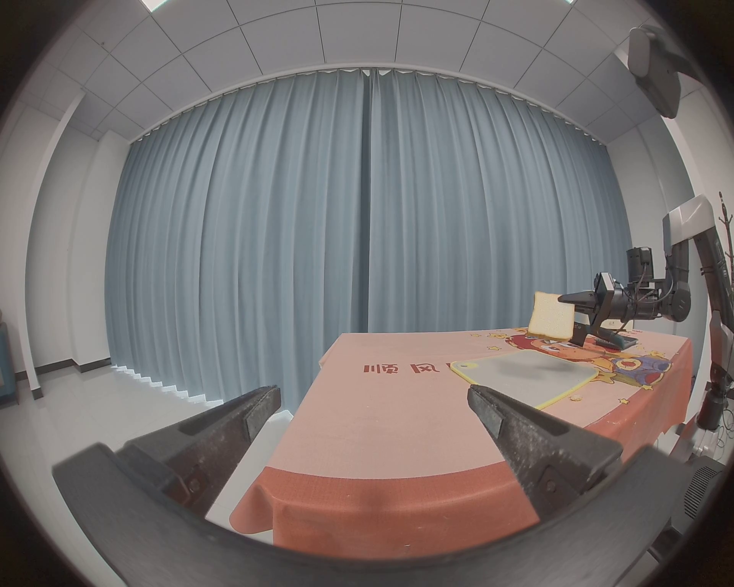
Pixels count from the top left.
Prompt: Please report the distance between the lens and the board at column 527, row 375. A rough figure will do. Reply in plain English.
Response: The camera is separated from the board at column 527, row 375 by 28 cm.

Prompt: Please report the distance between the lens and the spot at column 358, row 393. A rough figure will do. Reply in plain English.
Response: The camera is separated from the spot at column 358, row 393 by 28 cm.

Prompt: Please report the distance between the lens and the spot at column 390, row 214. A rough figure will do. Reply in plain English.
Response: The camera is separated from the spot at column 390, row 214 by 120 cm.

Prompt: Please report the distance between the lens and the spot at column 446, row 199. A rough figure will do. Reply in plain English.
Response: The camera is separated from the spot at column 446, row 199 by 118 cm.

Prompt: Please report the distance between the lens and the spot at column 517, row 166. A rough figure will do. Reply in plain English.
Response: The camera is separated from the spot at column 517, row 166 by 117 cm.

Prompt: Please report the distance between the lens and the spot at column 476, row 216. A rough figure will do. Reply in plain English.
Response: The camera is separated from the spot at column 476, row 216 by 118 cm.

